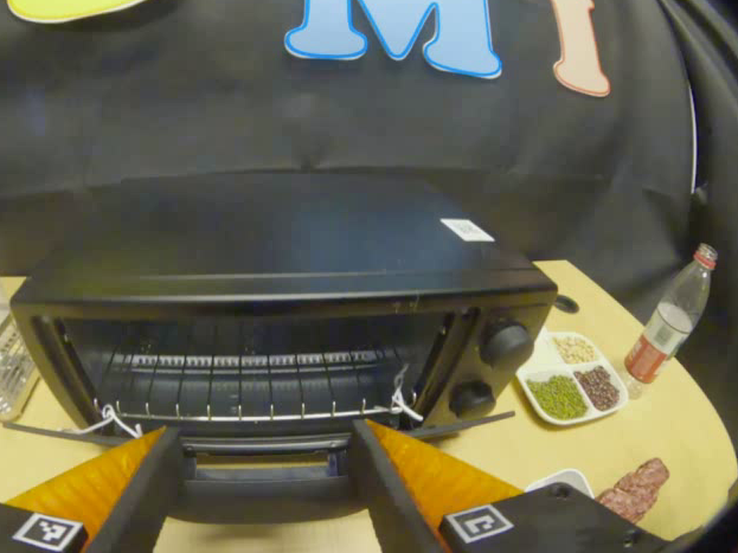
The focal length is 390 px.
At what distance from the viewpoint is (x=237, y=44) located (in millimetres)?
370

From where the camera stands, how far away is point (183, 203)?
28.3 centimetres

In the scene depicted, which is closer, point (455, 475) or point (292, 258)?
point (455, 475)

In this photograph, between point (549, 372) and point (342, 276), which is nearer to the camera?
point (342, 276)

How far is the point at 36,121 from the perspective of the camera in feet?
1.026

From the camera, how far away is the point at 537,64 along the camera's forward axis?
1.594 ft

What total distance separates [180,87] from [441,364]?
17.73 inches

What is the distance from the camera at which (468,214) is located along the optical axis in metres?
0.323

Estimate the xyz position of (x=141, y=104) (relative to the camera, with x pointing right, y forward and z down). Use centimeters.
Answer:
(-26.9, 36.6, -25.1)

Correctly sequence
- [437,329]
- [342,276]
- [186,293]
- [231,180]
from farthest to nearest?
[231,180] > [437,329] > [342,276] > [186,293]

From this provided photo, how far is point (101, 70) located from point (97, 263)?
0.360 meters

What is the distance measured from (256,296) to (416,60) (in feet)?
1.515

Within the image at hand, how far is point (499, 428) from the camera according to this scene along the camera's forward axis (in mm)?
347

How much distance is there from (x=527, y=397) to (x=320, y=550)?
0.891 ft

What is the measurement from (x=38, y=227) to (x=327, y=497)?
0.558 m

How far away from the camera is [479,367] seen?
0.258 m

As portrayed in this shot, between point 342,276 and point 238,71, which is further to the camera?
point 238,71

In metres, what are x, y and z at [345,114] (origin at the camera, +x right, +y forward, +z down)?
(-0.019, 0.465, -0.244)

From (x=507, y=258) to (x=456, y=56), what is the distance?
0.406 meters

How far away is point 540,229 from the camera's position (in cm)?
66.5

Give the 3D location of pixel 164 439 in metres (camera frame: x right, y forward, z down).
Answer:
(-0.076, 0.121, 0.076)

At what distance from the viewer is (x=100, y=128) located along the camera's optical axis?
1.176ft

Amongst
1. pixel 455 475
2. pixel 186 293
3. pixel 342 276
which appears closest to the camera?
pixel 455 475
